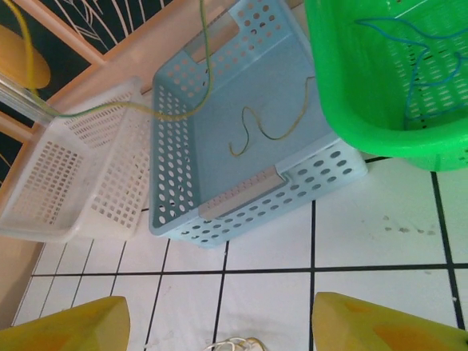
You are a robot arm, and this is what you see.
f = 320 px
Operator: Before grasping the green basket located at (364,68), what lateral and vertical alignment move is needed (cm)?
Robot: 13.8 centimeters to the right, then 4.8 centimeters up
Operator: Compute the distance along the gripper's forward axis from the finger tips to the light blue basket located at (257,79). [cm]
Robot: 40.3 centimeters
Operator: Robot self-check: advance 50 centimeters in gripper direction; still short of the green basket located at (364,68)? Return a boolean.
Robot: False
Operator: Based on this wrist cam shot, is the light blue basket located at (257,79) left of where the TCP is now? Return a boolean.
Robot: False
